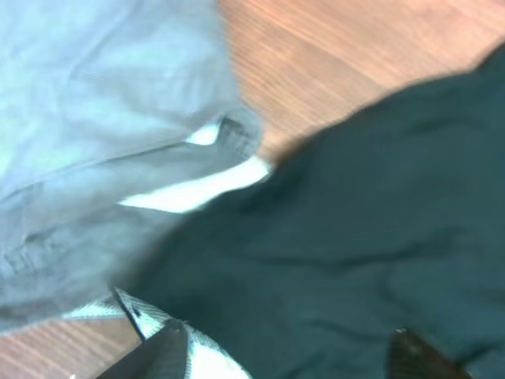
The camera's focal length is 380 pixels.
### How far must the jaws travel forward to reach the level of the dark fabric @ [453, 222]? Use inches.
Estimated 7.3 in.

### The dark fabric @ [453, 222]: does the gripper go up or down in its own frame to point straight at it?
Shift down.

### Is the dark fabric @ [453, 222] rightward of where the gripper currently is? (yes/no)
Yes

